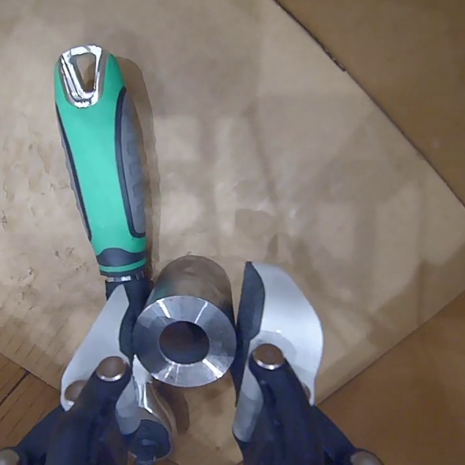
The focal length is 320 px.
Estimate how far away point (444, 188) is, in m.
0.137
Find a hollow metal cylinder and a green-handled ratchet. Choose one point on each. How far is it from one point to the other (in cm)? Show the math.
Hollow metal cylinder: at (184, 332), depth ≈ 11.3 cm
Green-handled ratchet: at (96, 114), depth ≈ 11.4 cm
Difference across the image ≈ 8.6 cm
Depth difference = 11.4 - 11.3 = 0.1 cm
Distance = √(difference across the image² + depth difference²) = √(8.6² + 0.1²) = 8.6 cm
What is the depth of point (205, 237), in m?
0.156
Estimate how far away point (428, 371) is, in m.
0.141
